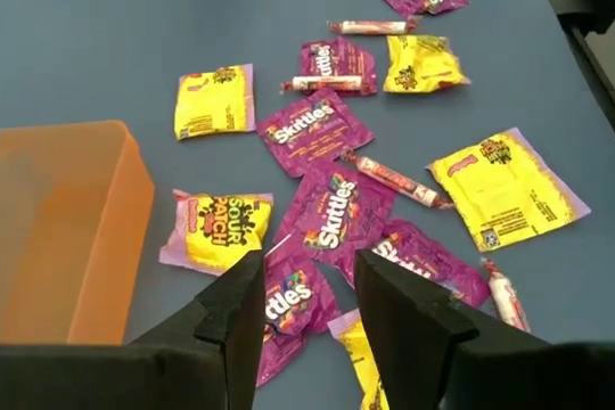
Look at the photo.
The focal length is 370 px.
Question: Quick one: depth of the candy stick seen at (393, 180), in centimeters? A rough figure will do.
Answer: 28 cm

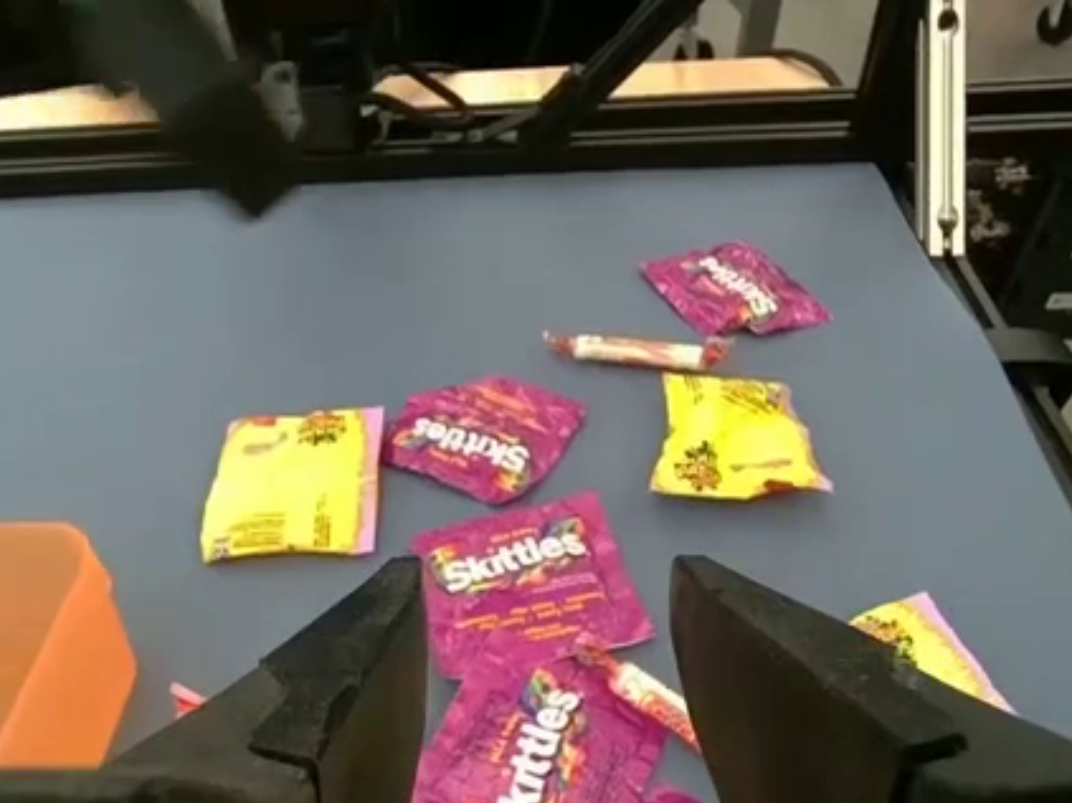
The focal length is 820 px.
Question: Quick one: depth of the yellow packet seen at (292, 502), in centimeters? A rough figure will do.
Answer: 36 cm

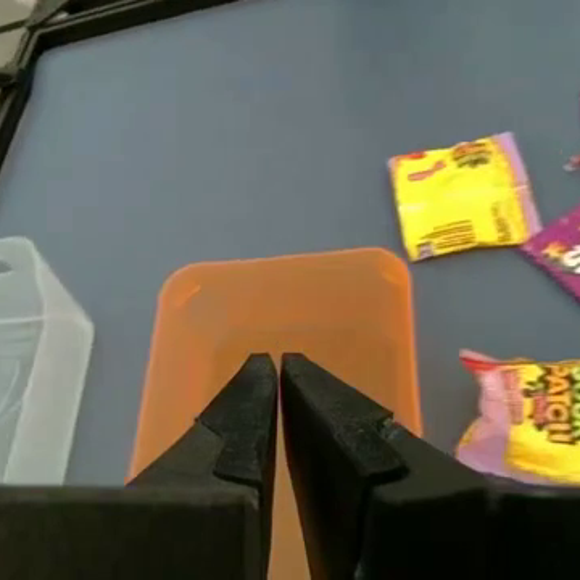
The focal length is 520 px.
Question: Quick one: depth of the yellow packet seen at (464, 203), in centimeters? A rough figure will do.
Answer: 31 cm

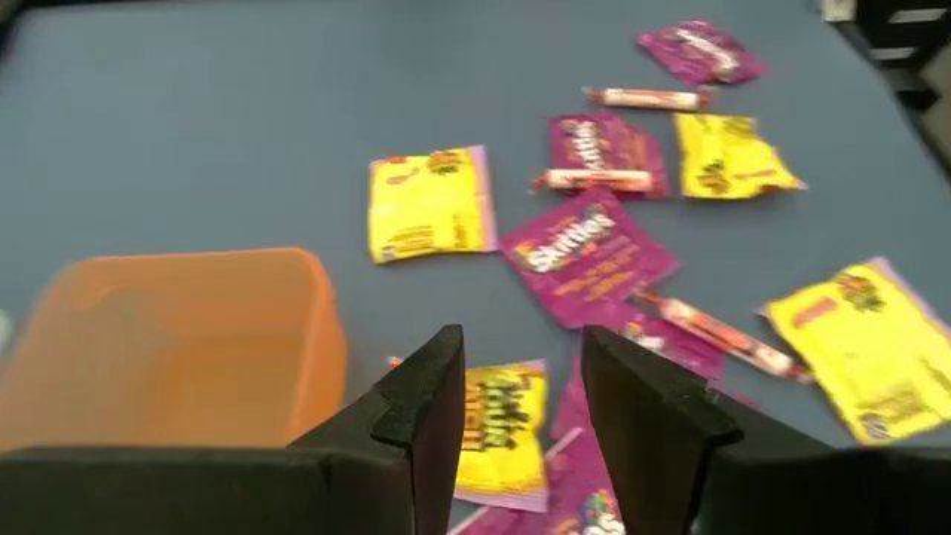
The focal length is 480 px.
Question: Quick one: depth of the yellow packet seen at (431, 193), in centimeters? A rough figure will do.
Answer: 30 cm

